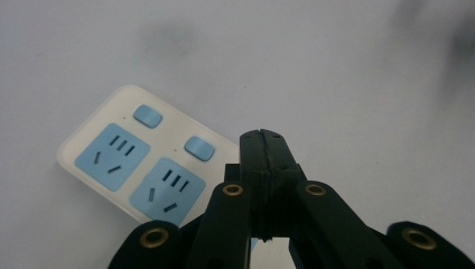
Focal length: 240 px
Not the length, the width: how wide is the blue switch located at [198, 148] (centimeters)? 1.2 centimeters
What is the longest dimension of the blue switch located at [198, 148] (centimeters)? 1.8 centimeters
